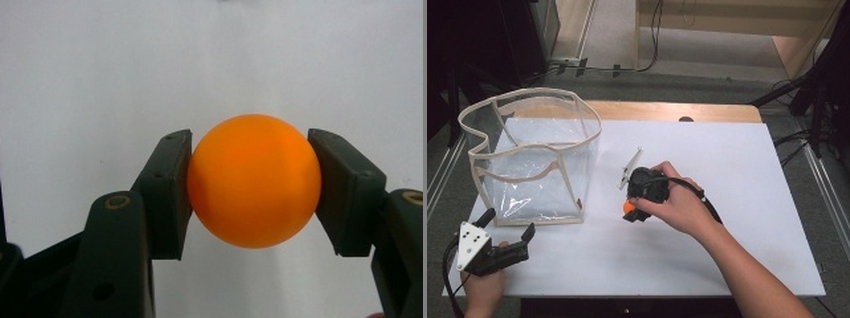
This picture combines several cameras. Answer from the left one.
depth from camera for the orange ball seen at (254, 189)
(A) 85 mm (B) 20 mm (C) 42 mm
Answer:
(A) 85 mm
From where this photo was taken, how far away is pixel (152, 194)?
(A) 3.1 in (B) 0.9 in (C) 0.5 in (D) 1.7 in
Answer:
(A) 3.1 in
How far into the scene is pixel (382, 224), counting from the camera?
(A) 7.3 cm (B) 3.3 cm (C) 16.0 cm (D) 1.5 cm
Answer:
(A) 7.3 cm
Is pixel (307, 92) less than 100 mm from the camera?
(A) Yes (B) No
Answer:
(B) No
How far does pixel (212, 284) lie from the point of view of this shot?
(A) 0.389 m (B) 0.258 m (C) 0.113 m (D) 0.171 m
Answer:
(D) 0.171 m
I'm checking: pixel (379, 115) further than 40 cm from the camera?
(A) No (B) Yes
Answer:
(A) No
